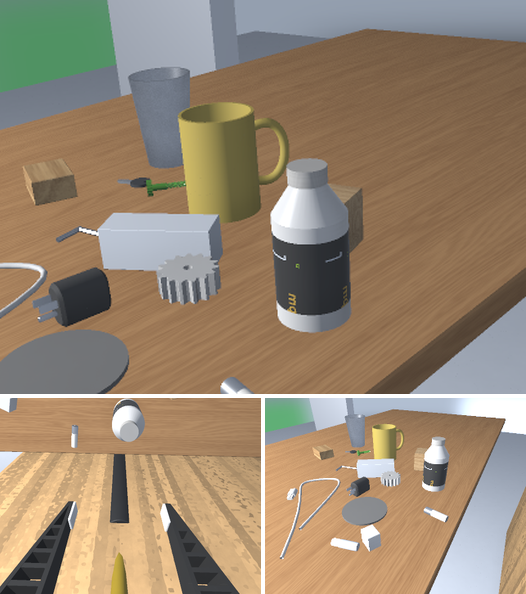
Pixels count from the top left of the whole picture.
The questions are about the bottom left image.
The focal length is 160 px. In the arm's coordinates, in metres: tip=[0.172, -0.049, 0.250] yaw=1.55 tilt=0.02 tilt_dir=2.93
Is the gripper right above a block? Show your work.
Block: pixel (7, 404)
Going straight down, the gripper lands at: (119, 432)
Error right in the image ≈ -0.222 m
Error up in the image ≈ 0.027 m
Image right, in the arm's axes = (cos(yaw), sin(yaw)) = (cos(1.55), sin(1.55)) = (0.021, 1.000)
Image up, in the arm's axes = (-sin(yaw), cos(yaw)) = (-1.000, 0.021)
Move = error right × image right + error up × image up = -0.222 × (0.021, 1.000) + 0.027 × (-1.000, 0.021) = (-0.032, -0.221) m
Target = tip + move = (0.172, -0.049) + (-0.032, -0.221) = (0.140, -0.270) m
Distance to move = √((-0.032)² + (-0.221)²) = 0.223 m
Lined up (within 0.02 m)? 0.223 ≥ 0.02, so no
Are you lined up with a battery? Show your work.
Battery: pixel (74, 436)
Going straight down, the gripper lands at: (119, 432)
Error right in the image ≈ -0.102 m
Error up in the image ≈ -0.039 m
Image right, in the arm's axes = (cos(yaw), sin(yaw)) = (cos(1.55), sin(1.55)) = (0.021, 1.000)
Image up, in the arm's axes = (-sin(yaw), cos(yaw)) = (-1.000, 0.021)
Move = error right × image right + error up × image up = -0.102 × (0.021, 1.000) + (-0.039) × (-1.000, 0.021) = (0.037, -0.103) m
Target = tip + move = (0.172, -0.049) + (0.037, -0.103) = (0.209, -0.152) m
Distance to move = √(0.037² + (-0.103)²) = 0.109 m
Lined up (within 0.02 m)? 0.109 ≥ 0.02, so no
